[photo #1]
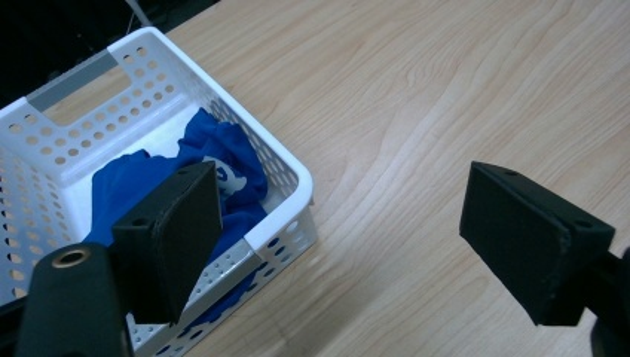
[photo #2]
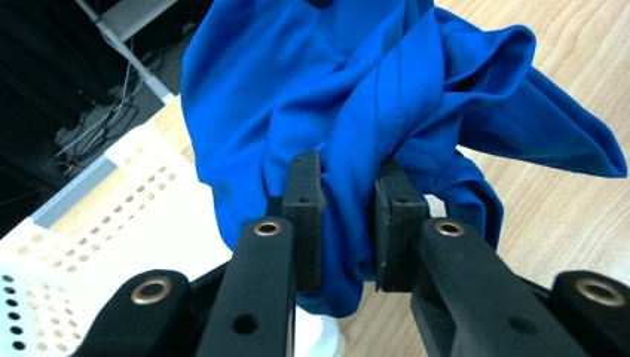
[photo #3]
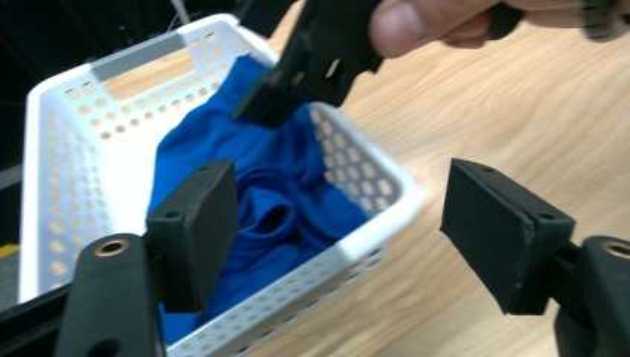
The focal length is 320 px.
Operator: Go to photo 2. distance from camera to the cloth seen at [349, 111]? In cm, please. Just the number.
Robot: 9.2
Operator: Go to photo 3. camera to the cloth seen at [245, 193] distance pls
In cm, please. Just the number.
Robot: 17.5
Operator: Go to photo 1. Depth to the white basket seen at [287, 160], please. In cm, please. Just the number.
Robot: 17.5
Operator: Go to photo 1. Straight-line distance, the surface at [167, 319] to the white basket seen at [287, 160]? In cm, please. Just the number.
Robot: 11.3
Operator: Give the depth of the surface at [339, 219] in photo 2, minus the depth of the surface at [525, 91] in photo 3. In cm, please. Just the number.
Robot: -19.6
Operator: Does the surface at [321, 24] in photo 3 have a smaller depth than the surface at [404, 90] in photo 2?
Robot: No.
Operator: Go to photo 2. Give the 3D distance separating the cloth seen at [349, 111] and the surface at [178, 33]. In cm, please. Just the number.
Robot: 225.6
